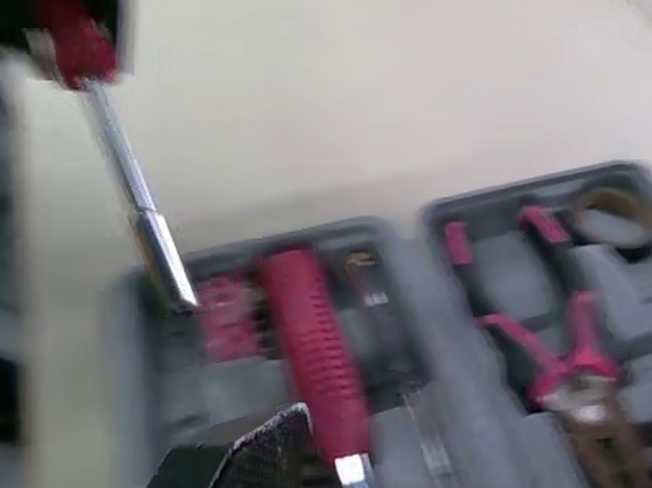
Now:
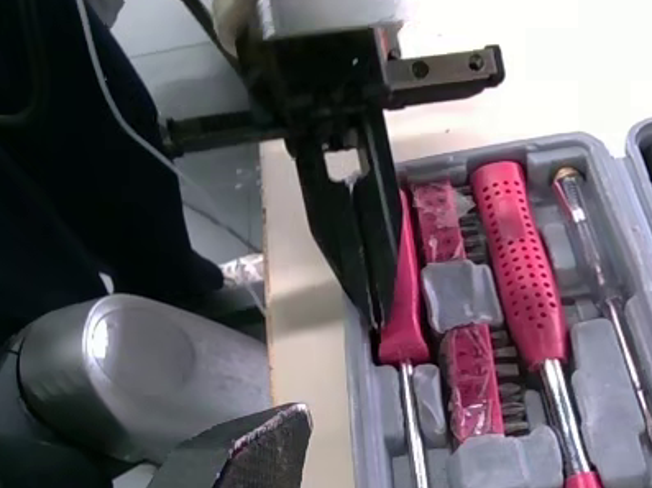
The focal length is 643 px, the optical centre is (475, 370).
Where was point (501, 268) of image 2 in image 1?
[295, 362]
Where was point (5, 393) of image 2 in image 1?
out of view
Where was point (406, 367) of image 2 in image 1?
hidden
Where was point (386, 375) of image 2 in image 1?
out of view
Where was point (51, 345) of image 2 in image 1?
out of view
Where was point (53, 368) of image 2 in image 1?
out of view
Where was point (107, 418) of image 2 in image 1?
out of view
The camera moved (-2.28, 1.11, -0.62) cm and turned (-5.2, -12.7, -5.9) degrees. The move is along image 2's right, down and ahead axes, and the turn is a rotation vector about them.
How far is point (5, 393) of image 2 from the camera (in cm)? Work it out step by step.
Match in image 1: out of view, so can't triangulate
Estimated depth ≈ 31.7 cm
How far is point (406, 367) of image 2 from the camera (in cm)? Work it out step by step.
Match in image 1: hidden, so can't triangulate
Estimated depth ≈ 23.8 cm
